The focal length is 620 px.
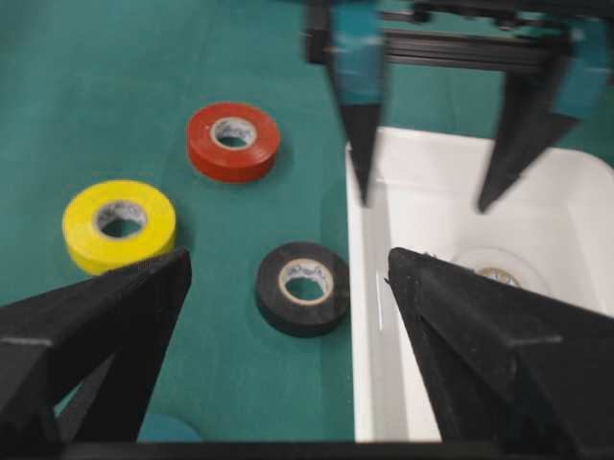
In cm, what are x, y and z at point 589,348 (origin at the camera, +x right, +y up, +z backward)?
(3.9, -1.5, -8.5)

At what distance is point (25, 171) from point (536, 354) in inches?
17.57

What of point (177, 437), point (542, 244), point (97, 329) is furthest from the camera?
point (542, 244)

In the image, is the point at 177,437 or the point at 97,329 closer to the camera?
the point at 97,329

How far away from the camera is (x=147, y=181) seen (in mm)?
468

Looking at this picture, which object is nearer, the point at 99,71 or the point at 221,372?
the point at 221,372

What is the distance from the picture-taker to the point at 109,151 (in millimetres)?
481

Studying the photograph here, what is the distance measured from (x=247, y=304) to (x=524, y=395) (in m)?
0.340

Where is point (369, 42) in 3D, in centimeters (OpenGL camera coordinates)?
(2.5, 7.2, -23.0)

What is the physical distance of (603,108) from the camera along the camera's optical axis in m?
0.613

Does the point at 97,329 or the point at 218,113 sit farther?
the point at 218,113

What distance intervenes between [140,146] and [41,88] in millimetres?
104

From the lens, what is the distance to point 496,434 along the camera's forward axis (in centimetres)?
11.4

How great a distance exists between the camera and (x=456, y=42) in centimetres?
24.7

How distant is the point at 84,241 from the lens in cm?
40.8

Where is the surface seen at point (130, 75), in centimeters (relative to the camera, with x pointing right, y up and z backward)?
(-14.8, 14.1, -53.9)

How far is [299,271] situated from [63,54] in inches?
11.74

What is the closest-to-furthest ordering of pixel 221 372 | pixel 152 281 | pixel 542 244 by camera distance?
pixel 152 281 → pixel 221 372 → pixel 542 244

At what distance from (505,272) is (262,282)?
0.563 feet

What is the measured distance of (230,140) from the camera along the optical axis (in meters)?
0.509

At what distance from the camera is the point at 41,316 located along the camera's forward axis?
0.324ft

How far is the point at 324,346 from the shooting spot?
40.6 cm

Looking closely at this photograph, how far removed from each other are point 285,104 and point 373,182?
0.368ft
